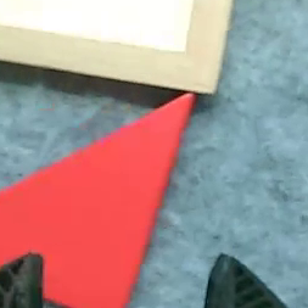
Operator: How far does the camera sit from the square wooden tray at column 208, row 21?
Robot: Roughly 5.8 in from the viewpoint.
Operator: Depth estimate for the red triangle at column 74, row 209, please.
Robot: Close to 6.1 in.
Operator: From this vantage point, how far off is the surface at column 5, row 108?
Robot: Roughly 6.3 in.
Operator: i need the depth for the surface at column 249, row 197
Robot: Roughly 6.2 in from the viewpoint.
